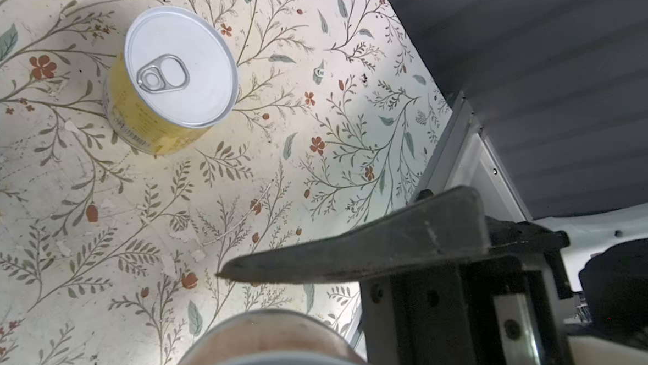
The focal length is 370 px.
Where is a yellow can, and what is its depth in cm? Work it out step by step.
Position in the image: (174, 71)
Edges: (143, 150), (203, 20)
Apparent size = √((203 − 143)² + (150 − 20)²) = 143 px
Physical size ≈ 9.2 cm
Distance = focal length × physical size / apparent size = 370 × 9.2 / 143 = 23.8 cm
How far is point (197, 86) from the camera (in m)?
0.238
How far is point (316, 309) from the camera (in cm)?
33.9
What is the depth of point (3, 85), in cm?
22.6
